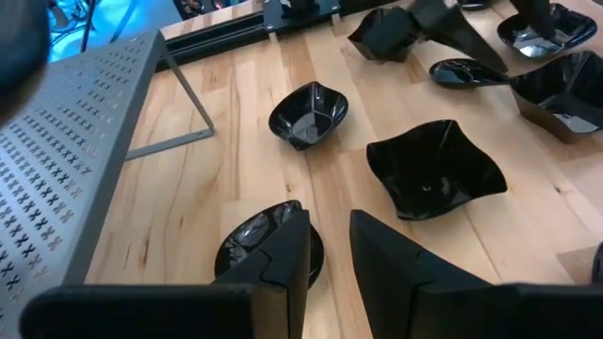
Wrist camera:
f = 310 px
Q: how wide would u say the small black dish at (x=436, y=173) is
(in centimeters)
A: 8.2 cm
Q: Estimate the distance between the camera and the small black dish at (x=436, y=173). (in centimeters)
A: 27.9 cm
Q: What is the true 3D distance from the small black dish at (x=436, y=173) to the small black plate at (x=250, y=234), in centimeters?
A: 17.6 cm
